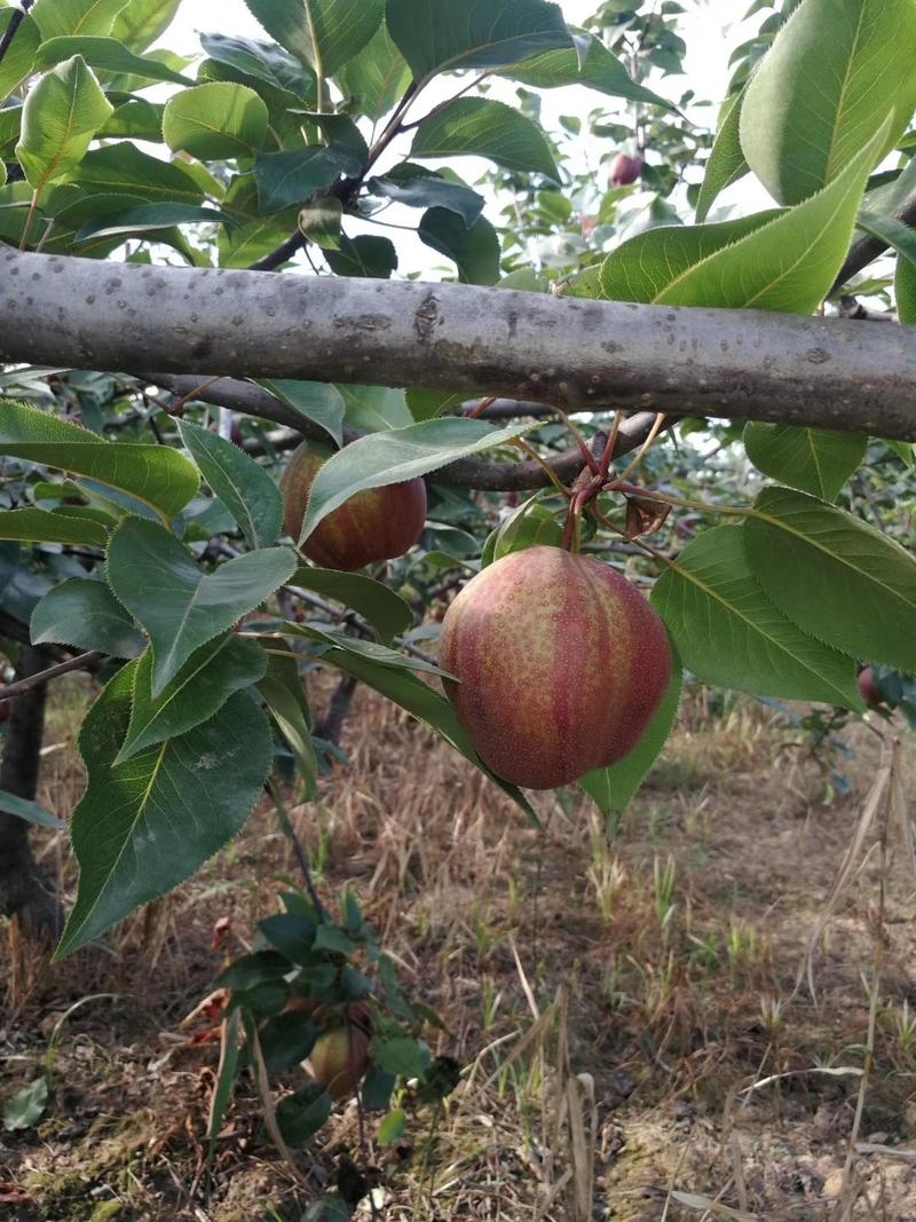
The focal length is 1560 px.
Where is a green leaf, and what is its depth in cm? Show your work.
Position in the image: (158, 804)
Endpoints: (55, 955), (243, 692)
Apparent size = √((243 − 55)² + (955 − 692)²) = 323 px
True size ≈ 10.4 cm
Distance from the camera = focal length × true size / apparent size = 1560 × 10.4 / 323 = 50.2 cm
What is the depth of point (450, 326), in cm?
45.2
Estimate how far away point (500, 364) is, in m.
0.451
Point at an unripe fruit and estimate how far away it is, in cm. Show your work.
Position in the image: (552, 667)
Endpoints: (530, 549), (577, 779)
Apparent size = √((577 − 530)² + (779 − 549)²) = 235 px
True size ≈ 7.9 cm
Distance from the camera = focal length × true size / apparent size = 1560 × 7.9 / 235 = 52.4 cm
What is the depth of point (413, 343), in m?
0.454
